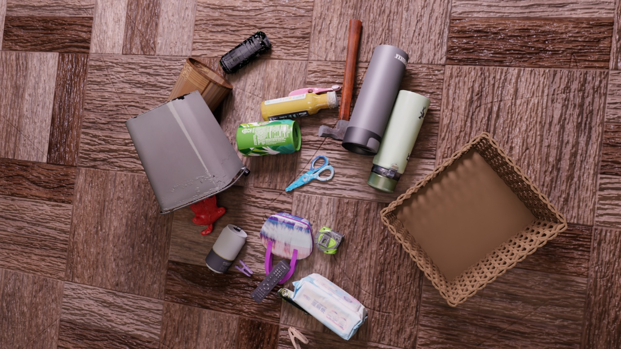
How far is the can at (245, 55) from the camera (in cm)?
113.9
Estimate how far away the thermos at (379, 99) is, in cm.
101.0
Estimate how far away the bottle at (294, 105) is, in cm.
109.5
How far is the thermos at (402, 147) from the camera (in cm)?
101.5
